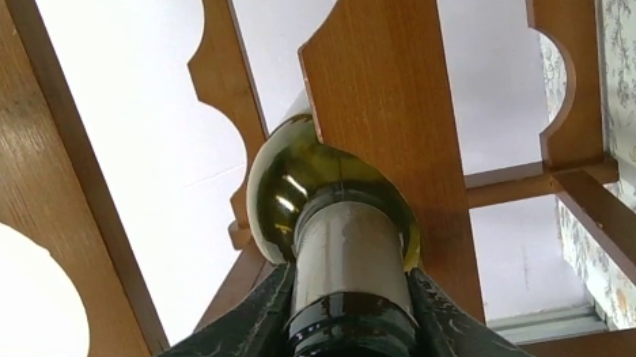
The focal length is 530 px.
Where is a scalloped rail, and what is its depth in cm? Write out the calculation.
Location: (375, 63)
Endpoints: (316, 117), (451, 96)
Size in the image = √((451 - 316)² + (117 - 96)²) = 137 px
Actual size ≈ 3.6 cm
Depth = focal length · actual size / size in the image = 530 · 3.6 / 137 = 13.9 cm
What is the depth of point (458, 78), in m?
0.49
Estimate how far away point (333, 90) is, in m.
0.14
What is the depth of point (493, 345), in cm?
9.1
